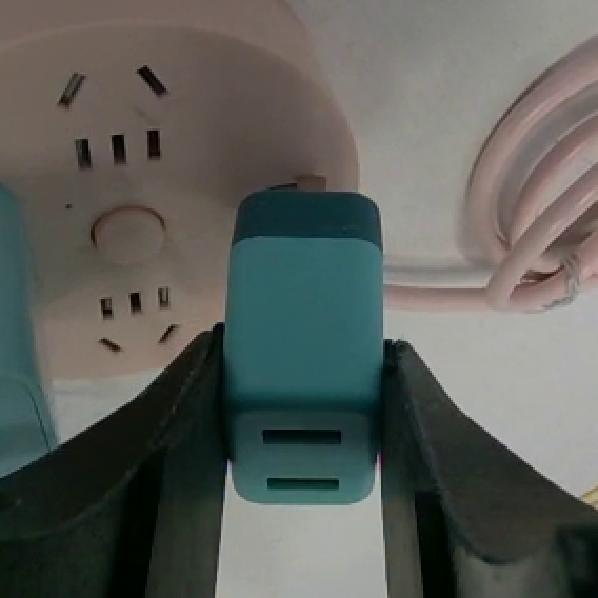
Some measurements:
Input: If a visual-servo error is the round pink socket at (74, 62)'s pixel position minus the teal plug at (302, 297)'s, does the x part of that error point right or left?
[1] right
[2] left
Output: 2
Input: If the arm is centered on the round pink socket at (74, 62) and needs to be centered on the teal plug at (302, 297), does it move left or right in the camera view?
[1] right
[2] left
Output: 1
